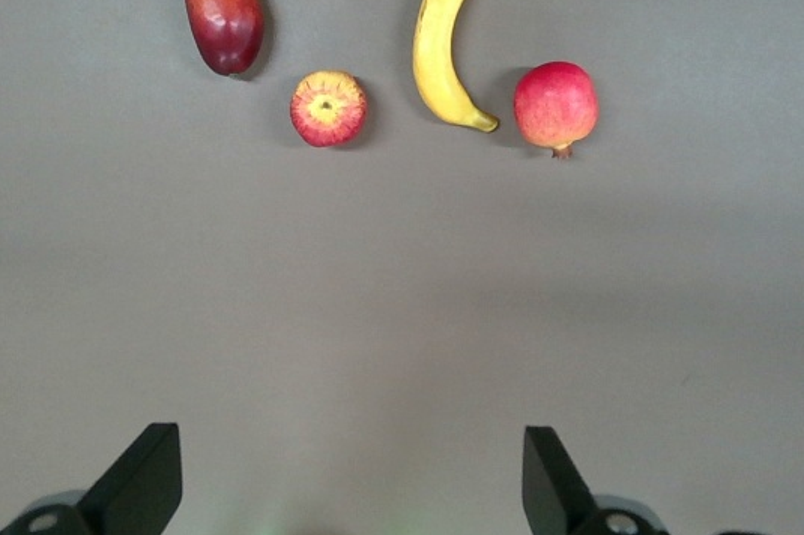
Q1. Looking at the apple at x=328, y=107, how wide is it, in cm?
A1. Approx. 6.9 centimeters

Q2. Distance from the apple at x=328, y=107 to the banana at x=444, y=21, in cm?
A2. Approx. 13.1 centimeters

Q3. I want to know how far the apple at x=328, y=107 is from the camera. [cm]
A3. Approx. 52.3 centimeters

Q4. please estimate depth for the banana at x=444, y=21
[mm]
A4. Approx. 527 millimeters

